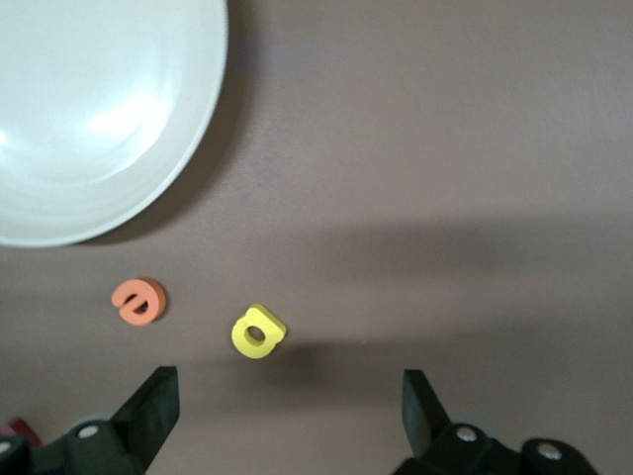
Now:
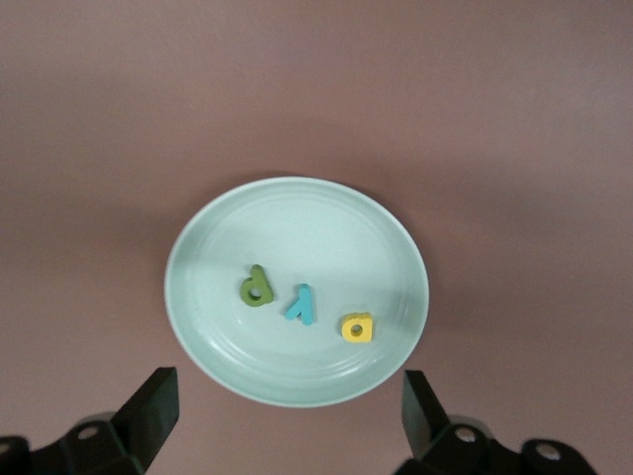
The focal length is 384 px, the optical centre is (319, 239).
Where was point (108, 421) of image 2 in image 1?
on the gripper
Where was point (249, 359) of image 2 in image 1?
out of view
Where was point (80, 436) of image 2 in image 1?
on the gripper
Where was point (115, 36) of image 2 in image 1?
[590, 120]
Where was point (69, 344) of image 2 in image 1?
out of view
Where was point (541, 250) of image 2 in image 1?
out of view
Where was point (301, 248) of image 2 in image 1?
out of view
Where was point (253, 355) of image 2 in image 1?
out of view
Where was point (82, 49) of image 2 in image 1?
[545, 150]
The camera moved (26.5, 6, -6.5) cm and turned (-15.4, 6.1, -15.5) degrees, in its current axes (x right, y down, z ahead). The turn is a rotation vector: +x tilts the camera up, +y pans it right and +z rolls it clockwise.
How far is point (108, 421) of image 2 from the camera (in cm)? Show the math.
In image 1: it moves with the camera, so can't triangulate
Estimated depth ≈ 11.3 cm
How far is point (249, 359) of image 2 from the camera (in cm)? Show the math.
In image 1: out of view, so can't triangulate
Estimated depth ≈ 32.8 cm
